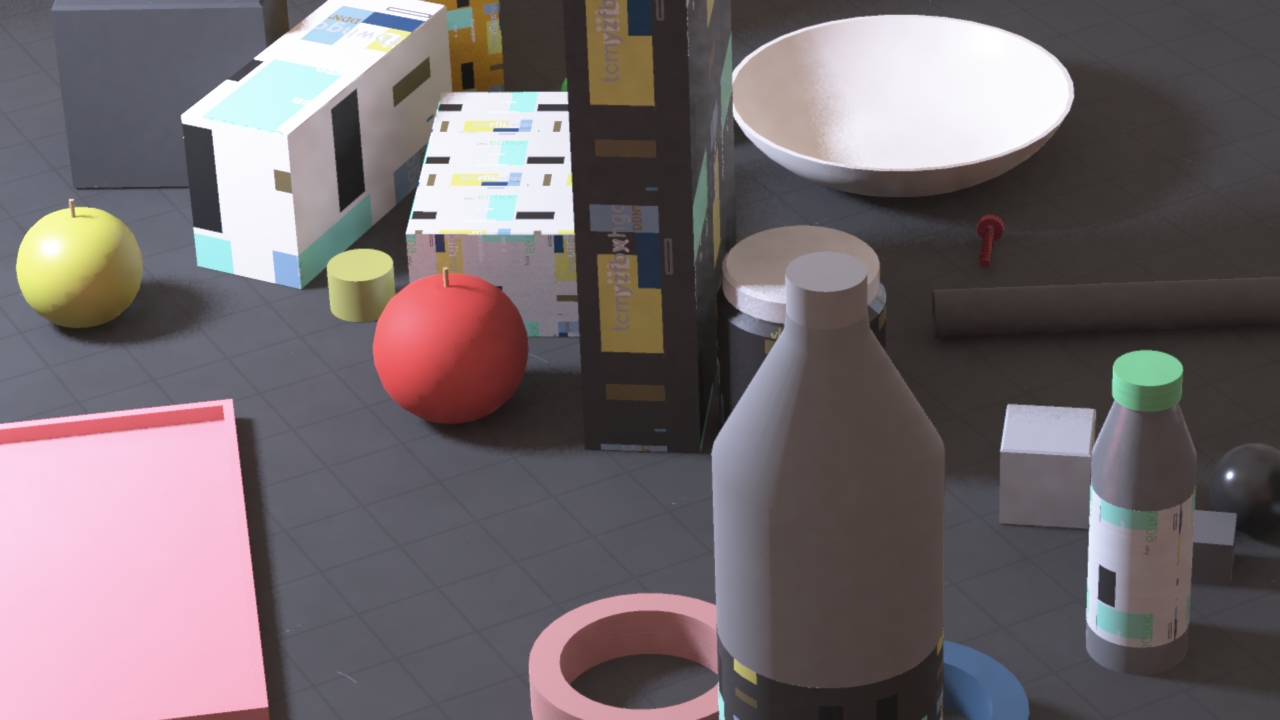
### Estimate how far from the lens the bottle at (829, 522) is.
4.5 ft

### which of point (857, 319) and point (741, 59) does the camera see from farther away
point (741, 59)

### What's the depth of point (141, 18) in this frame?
6.7 ft

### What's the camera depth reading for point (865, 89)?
7.1 ft

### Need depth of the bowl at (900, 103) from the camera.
7.1 ft

